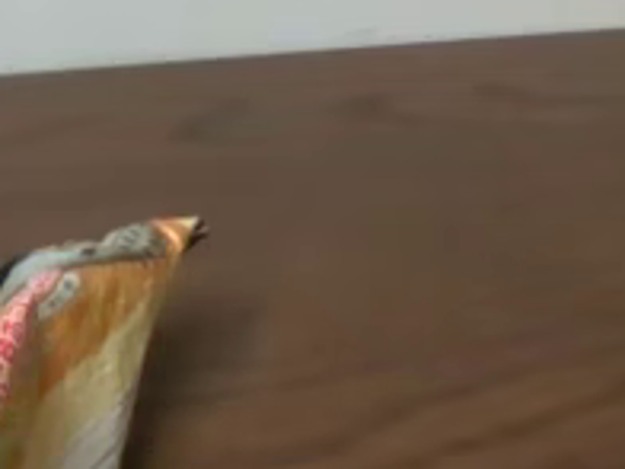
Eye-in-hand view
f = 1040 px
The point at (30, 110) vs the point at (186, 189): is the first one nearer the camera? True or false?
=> False.
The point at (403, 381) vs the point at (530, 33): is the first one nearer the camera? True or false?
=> True.
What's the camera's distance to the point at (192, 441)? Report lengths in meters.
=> 0.35 m or so.
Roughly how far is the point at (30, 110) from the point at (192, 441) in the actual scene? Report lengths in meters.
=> About 0.28 m, straight-line.
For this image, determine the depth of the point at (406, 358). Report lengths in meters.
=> The point at (406, 358) sits about 0.38 m away.
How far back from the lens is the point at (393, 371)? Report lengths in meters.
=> The depth is 0.37 m.
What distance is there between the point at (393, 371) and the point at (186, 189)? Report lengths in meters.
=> Best guess: 0.16 m.
